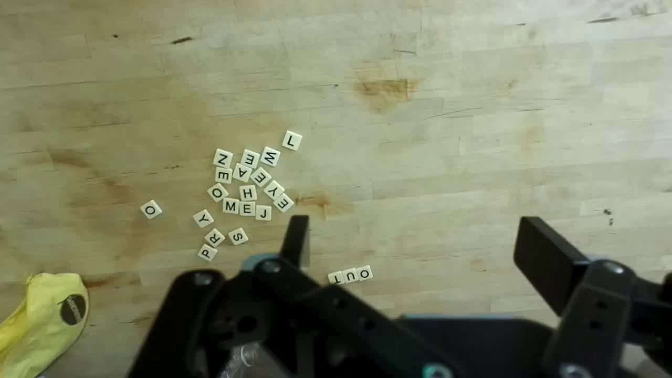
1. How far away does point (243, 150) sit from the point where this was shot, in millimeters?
about 445 mm
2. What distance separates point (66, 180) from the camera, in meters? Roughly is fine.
about 0.45 m
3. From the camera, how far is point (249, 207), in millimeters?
about 467 mm
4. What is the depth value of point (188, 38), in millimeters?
about 403 mm
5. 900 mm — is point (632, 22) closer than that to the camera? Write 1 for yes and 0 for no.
1
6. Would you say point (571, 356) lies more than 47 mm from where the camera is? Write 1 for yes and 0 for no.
1
